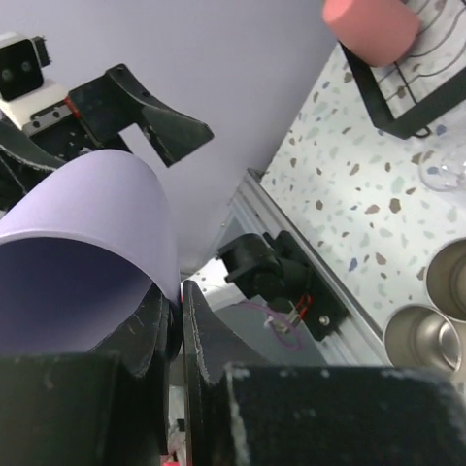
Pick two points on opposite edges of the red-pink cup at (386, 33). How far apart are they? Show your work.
Actual span ≈ 10.3 cm
Endpoints: (335, 33), (416, 33)
Span in the image = 416 - 335 = 81 px
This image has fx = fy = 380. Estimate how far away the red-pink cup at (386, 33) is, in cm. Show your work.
Depth = focal length * actual span / span in the image = 380 * 10.3 / 81 = 48.3 cm
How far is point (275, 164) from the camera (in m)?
0.748
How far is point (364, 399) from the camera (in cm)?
3.1
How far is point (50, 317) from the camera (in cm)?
15.9
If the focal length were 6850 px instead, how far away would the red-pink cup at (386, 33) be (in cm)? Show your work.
Depth = focal length * actual span / span in the image = 6850 * 10.3 / 81 = 871.0 cm
